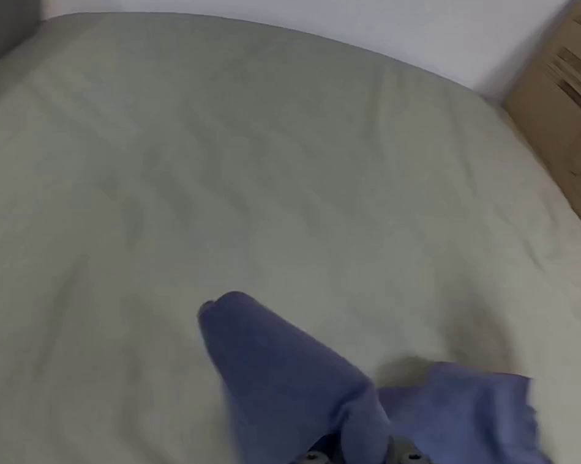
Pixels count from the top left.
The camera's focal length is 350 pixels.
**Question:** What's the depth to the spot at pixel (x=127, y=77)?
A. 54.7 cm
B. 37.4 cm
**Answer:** A.

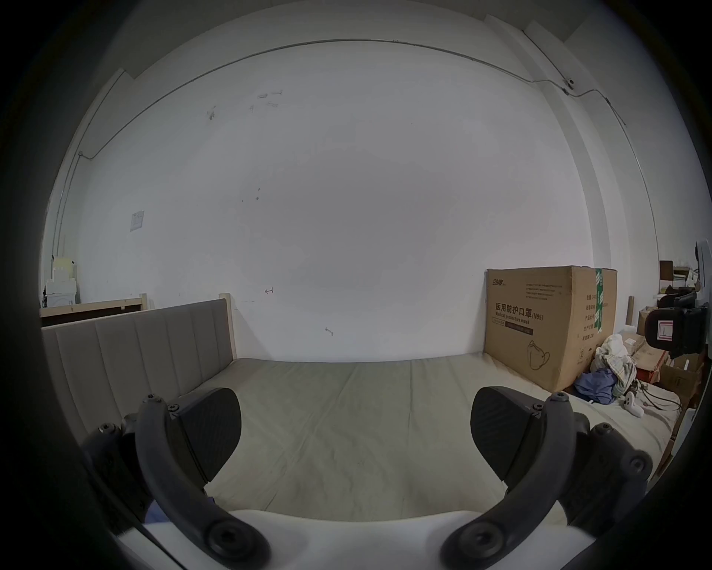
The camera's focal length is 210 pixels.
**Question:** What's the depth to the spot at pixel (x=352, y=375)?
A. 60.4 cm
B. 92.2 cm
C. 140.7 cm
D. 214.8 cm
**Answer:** B.

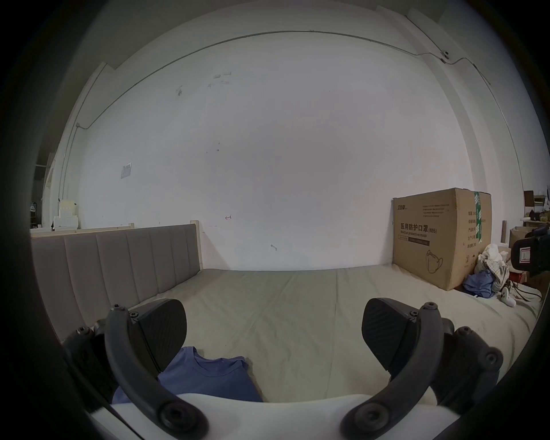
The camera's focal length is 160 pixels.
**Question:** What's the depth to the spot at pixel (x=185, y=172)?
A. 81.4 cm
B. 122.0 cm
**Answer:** B.

